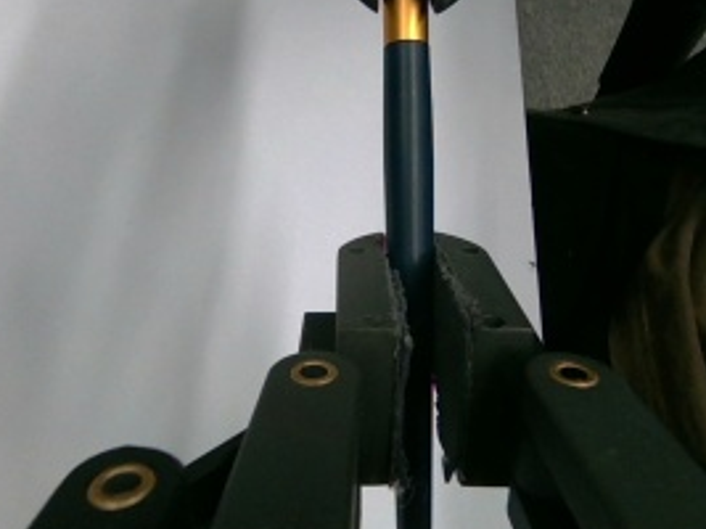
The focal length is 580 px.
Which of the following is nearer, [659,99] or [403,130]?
[403,130]

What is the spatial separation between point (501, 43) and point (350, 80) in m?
0.07

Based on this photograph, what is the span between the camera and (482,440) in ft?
0.26

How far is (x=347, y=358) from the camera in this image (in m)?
0.08

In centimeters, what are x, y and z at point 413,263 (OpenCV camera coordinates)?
(1.0, 0.0, 9.7)

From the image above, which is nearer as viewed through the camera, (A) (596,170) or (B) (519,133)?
(B) (519,133)

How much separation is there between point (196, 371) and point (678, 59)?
412 mm

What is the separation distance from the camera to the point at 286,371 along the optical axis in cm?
7.1

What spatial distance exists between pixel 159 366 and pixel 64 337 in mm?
32

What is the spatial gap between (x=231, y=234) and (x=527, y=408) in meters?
0.15

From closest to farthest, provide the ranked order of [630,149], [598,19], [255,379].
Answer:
[255,379] → [630,149] → [598,19]

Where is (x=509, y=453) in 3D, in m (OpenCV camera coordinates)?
(0.021, 0.026, 0.079)

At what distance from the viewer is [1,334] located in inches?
7.31

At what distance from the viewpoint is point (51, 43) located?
0.23m

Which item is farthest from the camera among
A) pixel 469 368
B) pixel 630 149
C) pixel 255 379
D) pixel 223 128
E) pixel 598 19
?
pixel 598 19

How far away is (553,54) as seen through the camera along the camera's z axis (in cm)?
107.8

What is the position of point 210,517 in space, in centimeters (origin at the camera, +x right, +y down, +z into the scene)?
(-1.6, 2.8, 6.4)

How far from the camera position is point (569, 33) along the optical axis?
1101 millimetres

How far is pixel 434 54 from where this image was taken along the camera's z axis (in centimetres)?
24.7

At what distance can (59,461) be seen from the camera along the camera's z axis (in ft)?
0.57

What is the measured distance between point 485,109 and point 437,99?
21mm

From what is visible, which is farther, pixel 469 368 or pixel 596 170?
pixel 596 170
